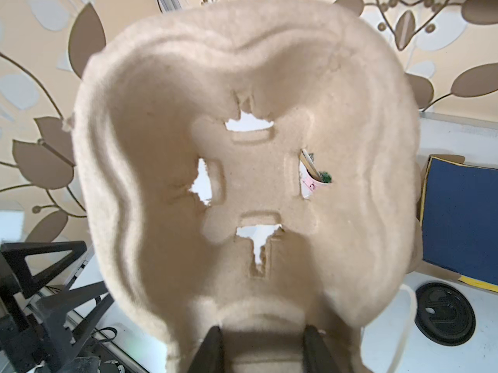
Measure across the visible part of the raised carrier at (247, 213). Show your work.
True span ~ 9.7 cm
Edge pixels: (87, 213), (415, 213)
Span in pixels = 415 - 87 = 328 px
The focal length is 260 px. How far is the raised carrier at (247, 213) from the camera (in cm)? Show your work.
Distance = focal length * true span / span in pixels = 260 * 9.7 / 328 = 7.7 cm
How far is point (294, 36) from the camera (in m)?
0.070
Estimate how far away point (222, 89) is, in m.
0.082
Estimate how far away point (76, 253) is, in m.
0.337
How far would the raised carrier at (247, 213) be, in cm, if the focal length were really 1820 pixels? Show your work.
Distance = focal length * true span / span in pixels = 1820 * 9.7 / 328 = 53.8 cm
